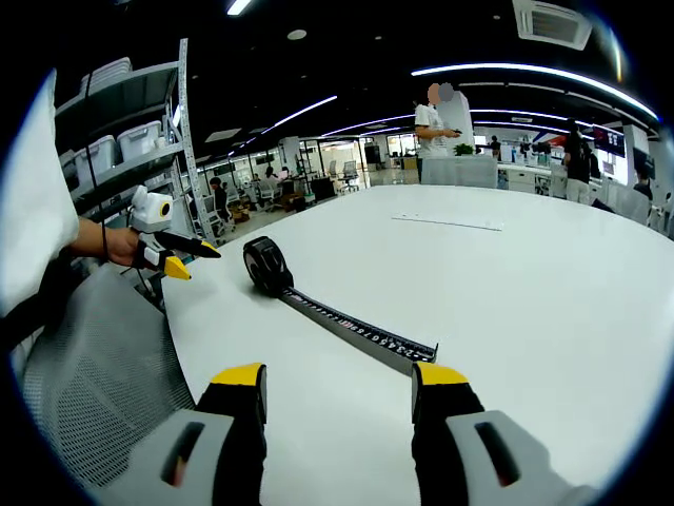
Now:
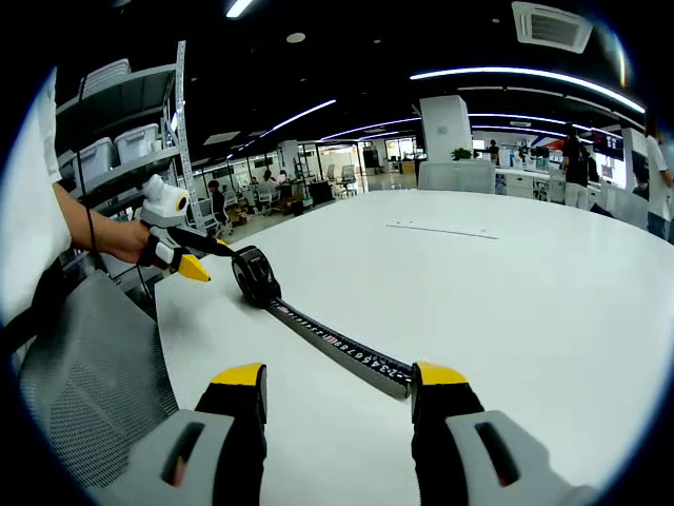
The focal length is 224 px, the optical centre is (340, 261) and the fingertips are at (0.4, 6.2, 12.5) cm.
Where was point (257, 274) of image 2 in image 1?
[270, 264]
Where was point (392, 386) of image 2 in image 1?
[408, 365]
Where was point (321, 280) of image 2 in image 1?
[332, 270]
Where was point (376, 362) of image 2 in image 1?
[392, 343]
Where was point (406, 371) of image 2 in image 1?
[423, 351]
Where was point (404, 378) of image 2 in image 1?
[421, 357]
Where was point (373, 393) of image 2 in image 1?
[389, 374]
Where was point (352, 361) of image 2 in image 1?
[368, 343]
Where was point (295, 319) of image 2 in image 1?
[309, 307]
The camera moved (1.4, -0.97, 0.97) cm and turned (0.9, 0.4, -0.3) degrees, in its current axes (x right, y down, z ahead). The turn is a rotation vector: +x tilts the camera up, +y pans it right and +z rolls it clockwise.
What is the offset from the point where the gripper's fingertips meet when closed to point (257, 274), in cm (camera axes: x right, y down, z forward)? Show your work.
Match in image 1: (270, 264)
Lens distortion: too large to triangulate
Depth by eye ≈ 30.2 cm
Right of the camera ≈ -11.8 cm
Down from the camera ≈ 1.9 cm
From the fingertips = (right, down, depth) - fingertips = (-11.8, 1.9, 30.2) - (0.4, 6.2, 12.5) = (-12.2, -4.3, 17.7) cm
Between the fingers? no
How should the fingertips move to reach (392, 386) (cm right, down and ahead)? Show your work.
Match in image 1: (408, 365)
Lens distortion: too large to triangulate
Depth by eye ≈ 15.9 cm
Right of the camera ≈ 4.2 cm
Down from the camera ≈ 10.2 cm
From the fingertips = (right, down, depth) - fingertips = (4.2, 10.2, 15.9) - (0.4, 6.2, 12.5) = (3.8, 4.0, 3.4) cm
Between the fingers? no
